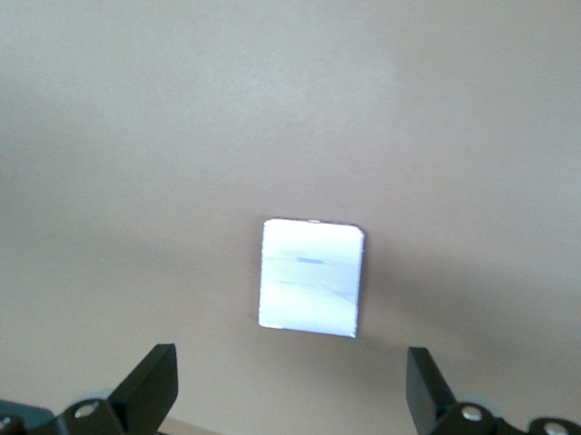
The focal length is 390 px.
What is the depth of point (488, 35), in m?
0.28
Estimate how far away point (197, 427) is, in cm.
32.7
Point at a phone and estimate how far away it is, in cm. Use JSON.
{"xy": [310, 275], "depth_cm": 29.1}
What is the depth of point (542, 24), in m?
0.27
